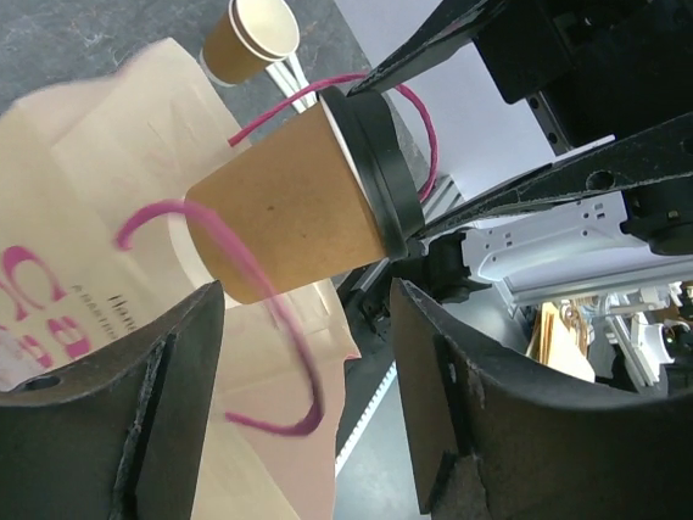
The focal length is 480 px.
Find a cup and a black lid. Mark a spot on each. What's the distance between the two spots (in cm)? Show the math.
Cup: pixel (256, 33), depth: about 51.9 cm
Black lid: pixel (364, 118), depth: about 19.3 cm
Difference in the image plane: about 18.7 cm
Depth difference = 51.9 - 19.3 = 32.6 cm
Straight-line distance = sqrt(difference in the image plane^2 + depth difference^2) = sqrt(18.7^2 + 32.6^2) = 37.6 cm
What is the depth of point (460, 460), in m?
0.079
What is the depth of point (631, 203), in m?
0.463
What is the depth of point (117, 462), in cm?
6.7
